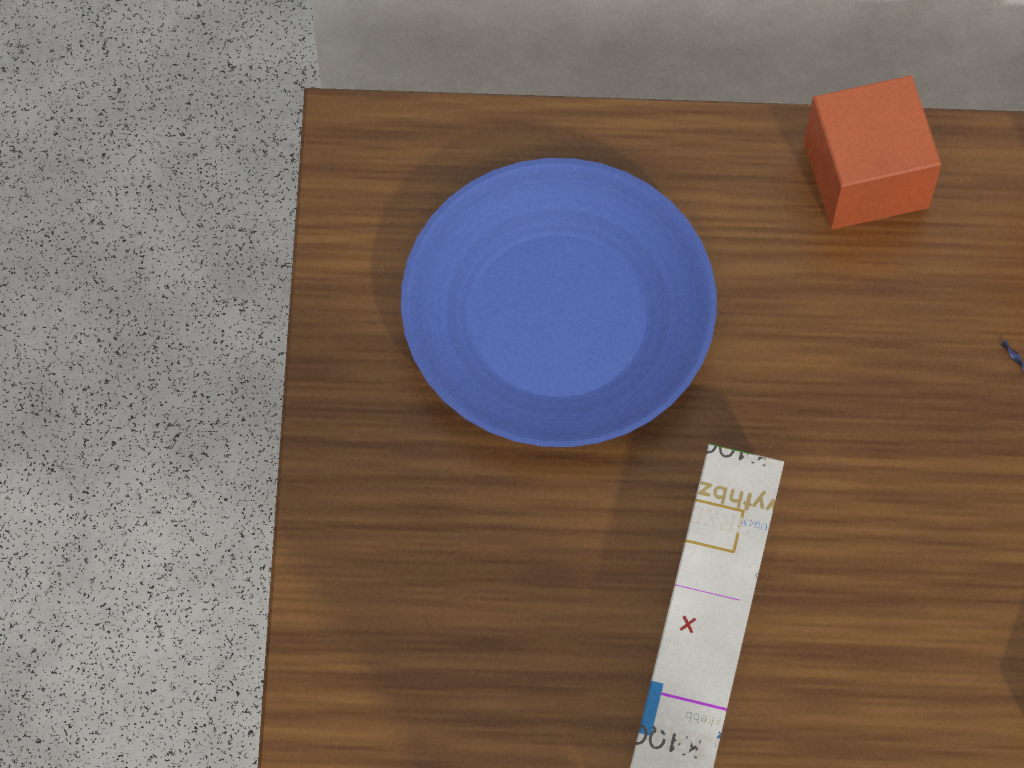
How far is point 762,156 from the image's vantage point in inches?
63.95

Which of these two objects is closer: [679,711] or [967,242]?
[679,711]

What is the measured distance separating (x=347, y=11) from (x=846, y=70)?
0.305 m

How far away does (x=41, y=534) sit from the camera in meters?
2.375

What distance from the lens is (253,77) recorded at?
2527mm

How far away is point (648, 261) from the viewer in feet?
5.221

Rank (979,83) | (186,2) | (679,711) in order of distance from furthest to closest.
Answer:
(186,2) → (979,83) → (679,711)

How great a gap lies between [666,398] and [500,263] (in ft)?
0.396

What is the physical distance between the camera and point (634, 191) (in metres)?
1.592

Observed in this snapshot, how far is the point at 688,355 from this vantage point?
1559mm

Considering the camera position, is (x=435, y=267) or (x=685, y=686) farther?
(x=435, y=267)

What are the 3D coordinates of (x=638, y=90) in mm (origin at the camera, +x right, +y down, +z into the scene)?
(78, -181, 1877)

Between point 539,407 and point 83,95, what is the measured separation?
3.473 feet

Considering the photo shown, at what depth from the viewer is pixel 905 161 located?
1564mm

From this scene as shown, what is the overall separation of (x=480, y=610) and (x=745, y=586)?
0.452 ft

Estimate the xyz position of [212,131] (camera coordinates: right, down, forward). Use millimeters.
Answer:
(-247, -208, 2508)

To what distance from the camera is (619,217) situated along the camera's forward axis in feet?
5.239
